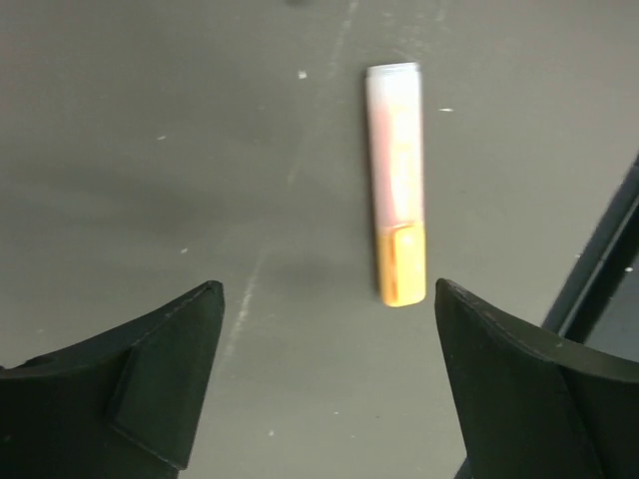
Q1. Range to the yellow-pink stick?
a) 0.184 meters
b) 0.086 meters
A1. a

Q2. Find the left/right offset of the yellow-pink stick relative to the tips of the gripper.
a) left 0.033 meters
b) right 0.033 meters
A2. b

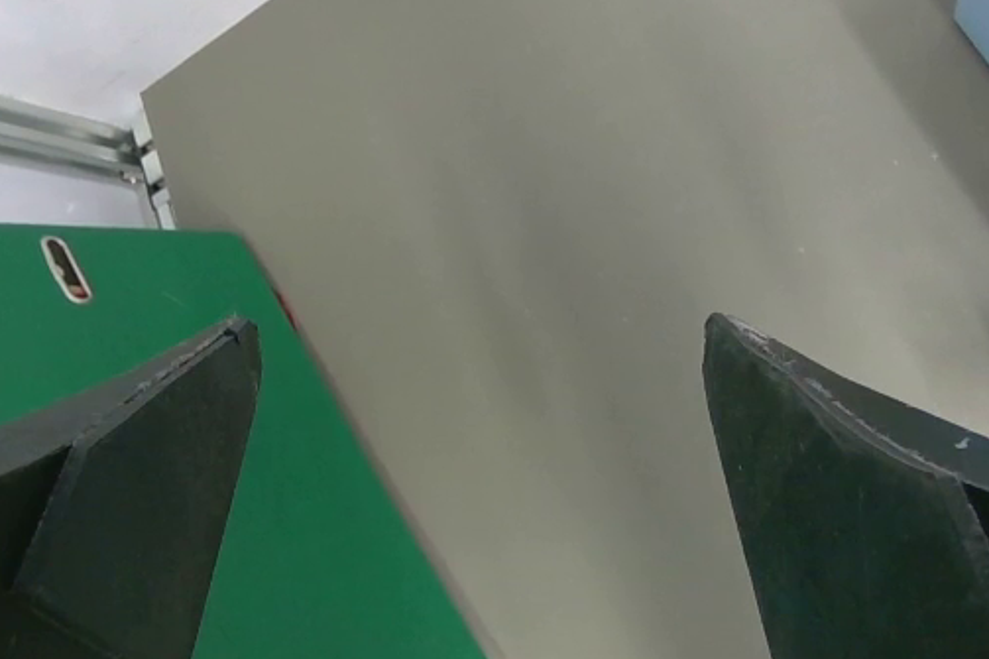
Q3. Range to the green folder at (347, 553)?
a) 1.073 meters
b) 0.613 meters
c) 0.350 meters
d) 1.878 meters
A3. c

Q4. Find the left/right offset of the green folder at (347, 553) relative to the tips of the gripper.
a) left 0.059 meters
b) right 0.059 meters
A4. a

